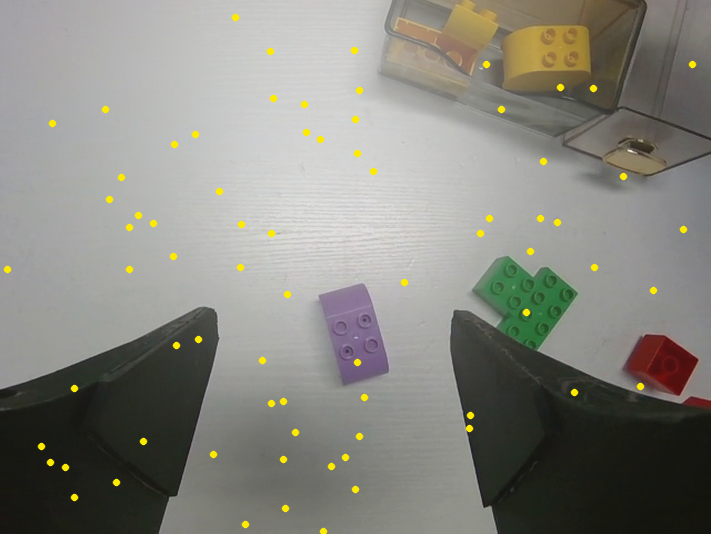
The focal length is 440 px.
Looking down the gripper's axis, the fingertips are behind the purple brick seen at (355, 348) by 0.054 metres.
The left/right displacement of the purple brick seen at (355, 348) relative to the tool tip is 0.010 metres to the right.
